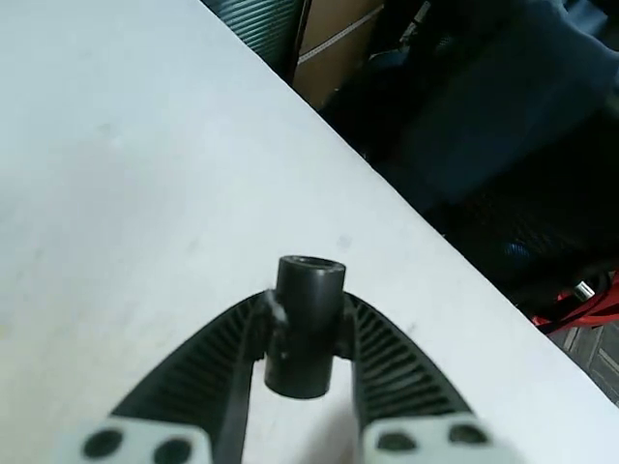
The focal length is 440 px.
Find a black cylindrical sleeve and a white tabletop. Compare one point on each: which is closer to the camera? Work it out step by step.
Black cylindrical sleeve: pixel (308, 338), depth ≈ 12.4 cm
White tabletop: pixel (116, 174), depth ≈ 38.2 cm
Compare the depths: 12.4 < 38.2
Closer to the camera: black cylindrical sleeve
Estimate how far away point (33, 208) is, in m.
0.348
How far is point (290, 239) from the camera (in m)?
0.415
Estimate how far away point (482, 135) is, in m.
0.560
